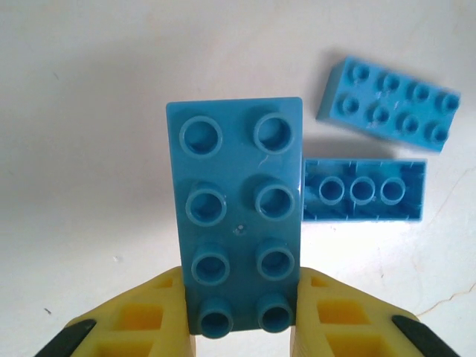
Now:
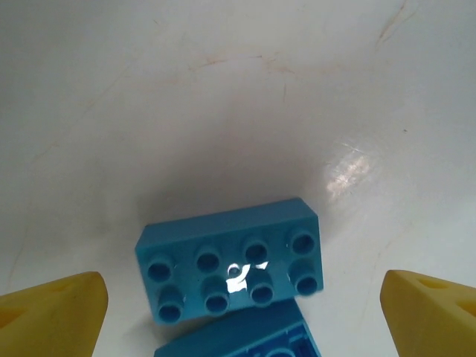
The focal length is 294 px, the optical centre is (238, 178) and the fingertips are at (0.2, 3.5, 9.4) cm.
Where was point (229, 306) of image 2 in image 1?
[386, 123]
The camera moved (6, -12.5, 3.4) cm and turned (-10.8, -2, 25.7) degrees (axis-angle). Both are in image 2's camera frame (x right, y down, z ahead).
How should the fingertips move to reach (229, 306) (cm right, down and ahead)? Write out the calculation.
Same point in image 1: (386, 123)
Lens distortion: small
With the camera's turn undone = (386, 123) rotated by (10.8, 2, -25.7) degrees = (355, -6)
Shift in y = -6 - 306 = -312 px
Pixels from centre = -6 - 178 = -184 px
Depth = (focal length · move down - pixels from centre · move ahead) / shift = (294 · (-12.5) - (-184) · 3.4) / (-312) = (-3675 - (-625.6)) / (-312) = -3049.4 / (-312) = 9.8 cm
Right of the camera = (x - centre x) · depth / focal length = (229 - 238) · 9.8 / 294 = -0.3 cm
Down from the camera = (y - centre y) · depth / focal length = (306 - 178) · 9.8 / 294 = 4.3 cm
From the fingertips = (right, down, depth) - fingertips = (-0.3, 4.3, 9.8) - (0.2, 3.5, 9.4) = (-0.5, 0.8, 0.4) cm
Between the fingers? yes
